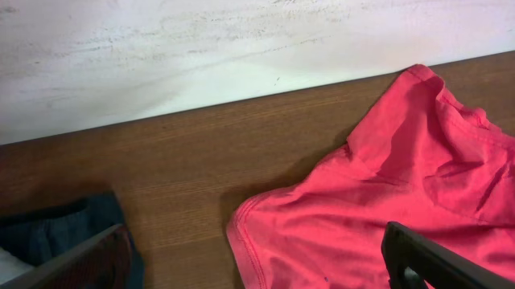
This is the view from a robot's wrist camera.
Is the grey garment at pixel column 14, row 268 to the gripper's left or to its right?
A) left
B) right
A)
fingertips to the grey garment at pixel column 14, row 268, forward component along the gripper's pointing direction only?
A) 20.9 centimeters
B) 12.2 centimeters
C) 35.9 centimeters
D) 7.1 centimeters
D)
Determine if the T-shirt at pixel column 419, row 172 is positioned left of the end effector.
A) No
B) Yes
A)
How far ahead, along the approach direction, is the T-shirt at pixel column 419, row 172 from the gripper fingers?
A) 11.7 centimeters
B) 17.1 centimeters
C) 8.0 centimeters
B)
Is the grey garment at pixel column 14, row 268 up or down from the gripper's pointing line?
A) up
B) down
B)
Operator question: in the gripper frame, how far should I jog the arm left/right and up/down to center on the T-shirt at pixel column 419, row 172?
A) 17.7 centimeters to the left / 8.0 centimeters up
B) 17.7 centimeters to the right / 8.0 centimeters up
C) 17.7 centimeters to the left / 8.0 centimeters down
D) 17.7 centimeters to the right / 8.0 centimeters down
D)
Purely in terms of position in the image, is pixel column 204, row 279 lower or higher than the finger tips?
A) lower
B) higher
A)
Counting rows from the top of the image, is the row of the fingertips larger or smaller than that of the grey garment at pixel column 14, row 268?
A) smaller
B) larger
A)
